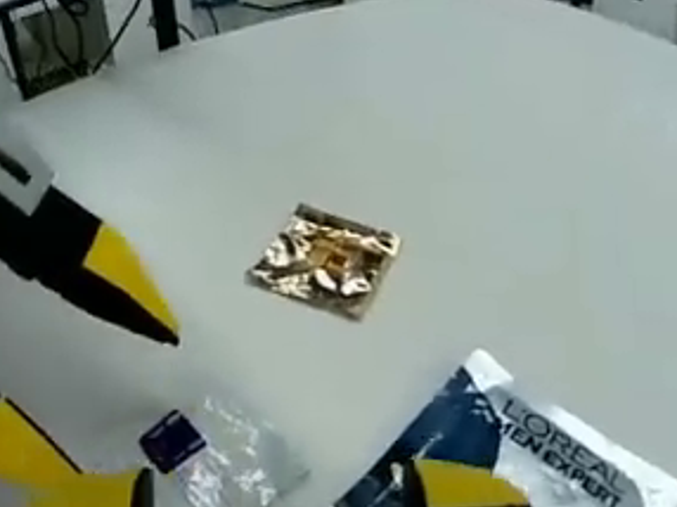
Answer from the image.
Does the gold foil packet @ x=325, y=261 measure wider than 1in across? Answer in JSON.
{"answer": true}
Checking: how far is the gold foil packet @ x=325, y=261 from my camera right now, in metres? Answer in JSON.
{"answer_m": 0.261}
